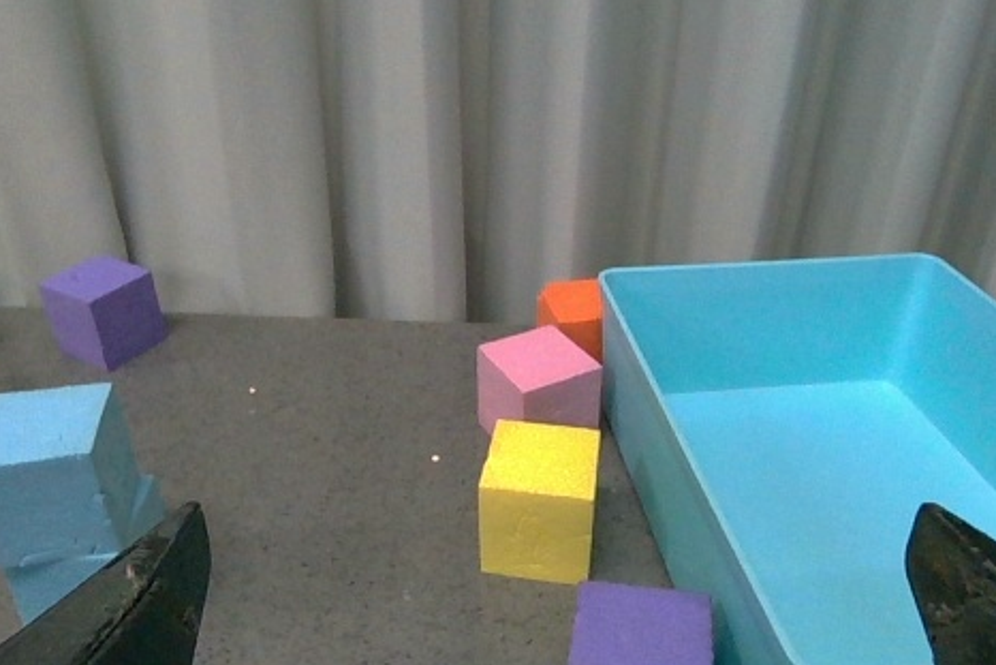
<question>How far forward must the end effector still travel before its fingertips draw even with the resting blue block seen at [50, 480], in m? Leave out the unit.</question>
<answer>0.213</answer>
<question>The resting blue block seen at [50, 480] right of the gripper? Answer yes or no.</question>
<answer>No</answer>
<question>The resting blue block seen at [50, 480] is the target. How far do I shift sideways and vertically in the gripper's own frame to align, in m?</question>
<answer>0.193 left, 0.171 down</answer>
